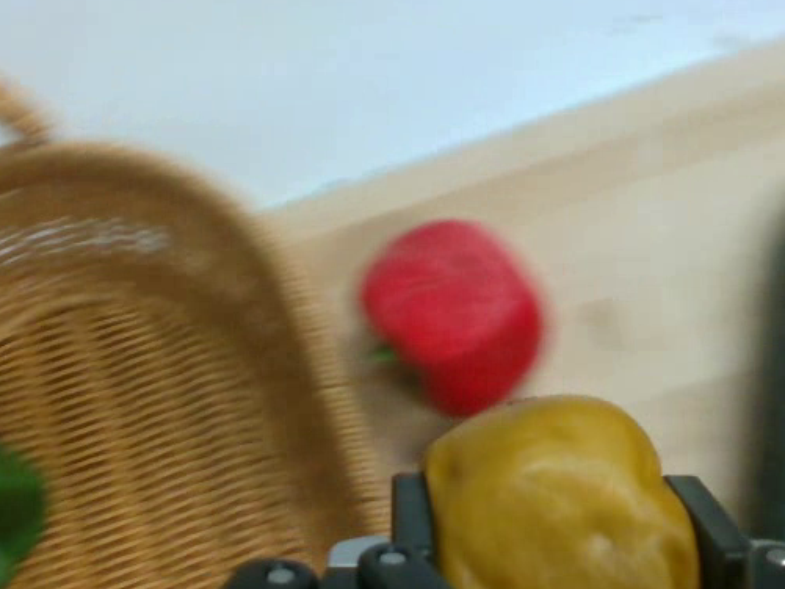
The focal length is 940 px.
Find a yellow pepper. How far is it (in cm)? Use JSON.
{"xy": [564, 527], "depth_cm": 14.9}
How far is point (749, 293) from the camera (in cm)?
40.5
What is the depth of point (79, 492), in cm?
41.0
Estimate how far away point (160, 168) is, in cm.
37.7
